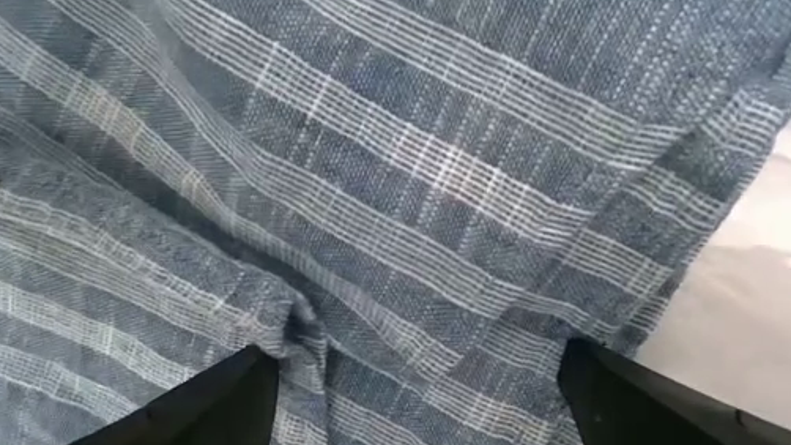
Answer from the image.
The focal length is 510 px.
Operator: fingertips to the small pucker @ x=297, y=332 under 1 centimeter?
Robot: nope
